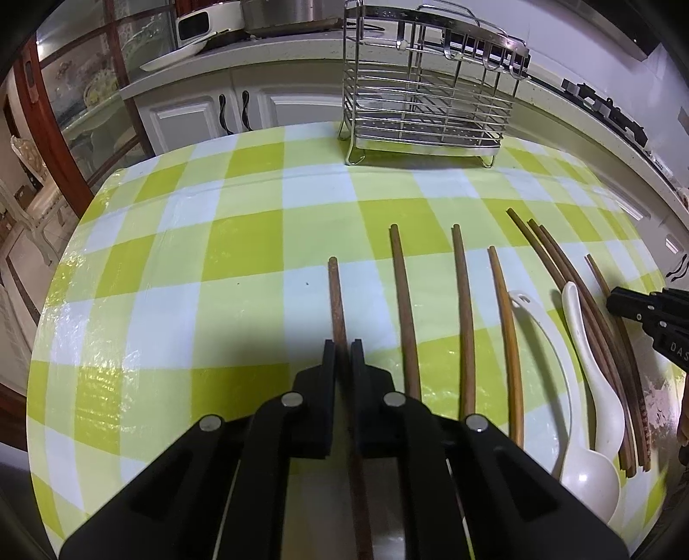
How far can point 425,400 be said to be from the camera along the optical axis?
11.9 centimetres

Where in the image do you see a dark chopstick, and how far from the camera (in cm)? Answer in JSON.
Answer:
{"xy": [336, 297], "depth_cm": 15.1}

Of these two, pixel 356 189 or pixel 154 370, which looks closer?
pixel 154 370

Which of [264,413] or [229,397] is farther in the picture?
[229,397]

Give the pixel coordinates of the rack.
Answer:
[426, 86]

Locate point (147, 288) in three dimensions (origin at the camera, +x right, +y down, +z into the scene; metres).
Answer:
(-0.140, 0.003, 0.152)

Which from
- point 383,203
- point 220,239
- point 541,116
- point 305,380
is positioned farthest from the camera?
point 541,116

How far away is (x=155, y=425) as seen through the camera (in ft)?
0.342

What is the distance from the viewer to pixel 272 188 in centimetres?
20.5

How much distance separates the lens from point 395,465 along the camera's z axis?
10.1cm

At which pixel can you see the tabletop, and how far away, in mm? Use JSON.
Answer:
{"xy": [172, 259], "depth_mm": 165}

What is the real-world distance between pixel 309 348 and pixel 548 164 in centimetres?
40.3

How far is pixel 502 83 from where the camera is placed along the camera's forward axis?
0.275m

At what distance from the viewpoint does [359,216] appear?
0.613ft

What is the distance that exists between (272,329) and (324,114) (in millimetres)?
478

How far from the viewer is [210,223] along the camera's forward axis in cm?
18.4

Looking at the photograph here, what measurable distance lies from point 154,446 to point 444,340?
0.174 metres

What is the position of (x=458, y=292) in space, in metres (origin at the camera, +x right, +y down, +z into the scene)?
(0.071, 0.005, 0.154)

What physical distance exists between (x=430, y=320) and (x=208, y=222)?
17.4 cm

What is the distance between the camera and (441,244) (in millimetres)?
174
